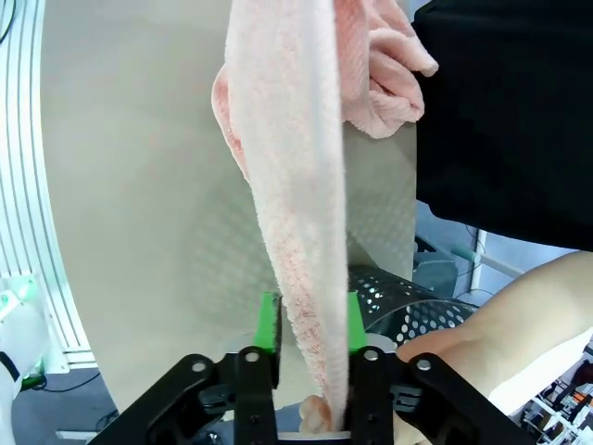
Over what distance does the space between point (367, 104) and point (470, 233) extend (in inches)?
68.84

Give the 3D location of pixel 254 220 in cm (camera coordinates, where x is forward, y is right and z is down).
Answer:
(49.9, -6.5, -1.3)

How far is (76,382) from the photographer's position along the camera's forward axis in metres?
1.377

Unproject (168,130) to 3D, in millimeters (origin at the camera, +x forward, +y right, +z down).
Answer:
(429, -180, -136)

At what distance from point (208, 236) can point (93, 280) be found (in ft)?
0.651

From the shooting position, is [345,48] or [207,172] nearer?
[345,48]

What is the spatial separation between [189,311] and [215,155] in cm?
24.7

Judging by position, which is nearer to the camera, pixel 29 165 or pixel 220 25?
pixel 220 25

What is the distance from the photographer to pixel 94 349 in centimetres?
46.7

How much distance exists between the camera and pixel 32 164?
48.3cm

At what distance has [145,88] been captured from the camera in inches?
15.88

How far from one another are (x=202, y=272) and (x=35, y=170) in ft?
1.283

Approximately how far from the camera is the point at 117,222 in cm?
43.7

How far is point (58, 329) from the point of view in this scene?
1.857 ft

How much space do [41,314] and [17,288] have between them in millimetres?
76

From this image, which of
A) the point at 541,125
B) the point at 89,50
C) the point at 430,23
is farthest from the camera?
the point at 430,23

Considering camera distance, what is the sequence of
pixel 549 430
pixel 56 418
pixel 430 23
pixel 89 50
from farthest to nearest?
pixel 549 430
pixel 56 418
pixel 430 23
pixel 89 50

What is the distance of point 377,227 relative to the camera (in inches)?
22.34

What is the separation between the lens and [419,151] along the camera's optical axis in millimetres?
562

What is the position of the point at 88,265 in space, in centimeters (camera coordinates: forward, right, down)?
(43.7, -31.6, 5.6)

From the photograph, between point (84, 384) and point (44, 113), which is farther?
point (84, 384)

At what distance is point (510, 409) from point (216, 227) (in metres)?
1.323

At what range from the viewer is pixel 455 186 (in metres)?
0.510
